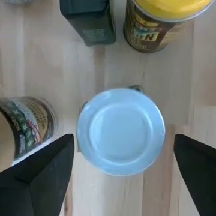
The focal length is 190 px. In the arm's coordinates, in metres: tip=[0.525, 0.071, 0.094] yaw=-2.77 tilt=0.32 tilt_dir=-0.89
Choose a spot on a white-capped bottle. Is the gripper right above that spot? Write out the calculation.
White-capped bottle: pixel (120, 131)
Spot straight below the gripper: (125, 141)
Gap right in the image ≈ -0.002 m
Gap up in the image ≈ 0.007 m
Image right, in the arm's axes = (cos(yaw), sin(yaw)) = (cos(-2.77), sin(-2.77)) = (-0.932, -0.363)
Image up, in the arm's axes = (-sin(yaw), cos(yaw)) = (0.363, -0.932)
Move = gap right · image right + gap up · image up = -0.002 · (-0.932, -0.363) + 0.007 · (0.363, -0.932) = (0.004, -0.006) m
Goal = tip + move = (0.525, 0.071) + (0.004, -0.006) = (0.529, 0.065) m
Length of the move = √(0.004² + (-0.006)²) = 0.007 m
Lined up (within 0.02 m)? 0.007 < 0.02, so yes
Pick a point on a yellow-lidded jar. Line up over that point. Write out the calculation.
Yellow-lidded jar: pixel (166, 15)
Spot straight below the gripper: (125, 141)
Gap right in the image ≈ 0.020 m
Gap up in the image ≈ 0.065 m
Image right, in the arm's axes = (cos(yaw), sin(yaw)) = (cos(-2.77), sin(-2.77)) = (-0.932, -0.363)
Image up, in the arm's axes = (-sin(yaw), cos(yaw)) = (0.363, -0.932)
Move = gap right · image right + gap up · image up = 0.020 · (-0.932, -0.363) + 0.065 · (0.363, -0.932) = (0.005, -0.068) m
Goal = tip + move = (0.525, 0.071) + (0.005, -0.068) = (0.530, 0.003) m
Length of the move = √(0.005² + (-0.068)²) = 0.068 m
Lined up to begin with (within 0.02 m)? 0.068 ≥ 0.02, so no
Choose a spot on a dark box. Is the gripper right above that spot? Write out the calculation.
Dark box: pixel (88, 18)
Spot straight below the gripper: (125, 141)
Gap right in the image ≈ -0.024 m
Gap up in the image ≈ 0.075 m
Image right, in the arm's axes = (cos(yaw), sin(yaw)) = (cos(-2.77), sin(-2.77)) = (-0.932, -0.363)
Image up, in the arm's axes = (-sin(yaw), cos(yaw)) = (0.363, -0.932)
Move = gap right · image right + gap up · image up = -0.024 · (-0.932, -0.363) + 0.075 · (0.363, -0.932) = (0.050, -0.061) m
Goal = tip + move = (0.525, 0.071) + (0.050, -0.061) = (0.575, 0.010) m
Length of the move = √(0.050² + (-0.061)²) = 0.079 m
Lined up (within 0.02 m)? 0.079 ≥ 0.02, so no
